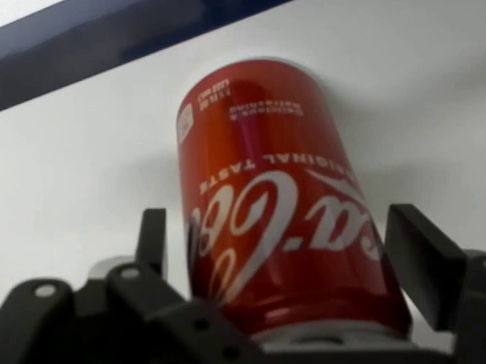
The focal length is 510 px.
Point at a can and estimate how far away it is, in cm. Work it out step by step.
Location: (269, 152)
Opposite edges: (187, 252), (358, 185)
Size in the image = √((358 - 187)² + (252 - 185)²) = 184 px
True size ≈ 5.4 cm
Distance from the camera = focal length × true size / size in the image = 510 × 5.4 / 184 = 15.0 cm
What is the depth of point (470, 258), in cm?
12.2
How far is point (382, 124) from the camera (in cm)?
20.2
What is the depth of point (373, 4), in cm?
16.8
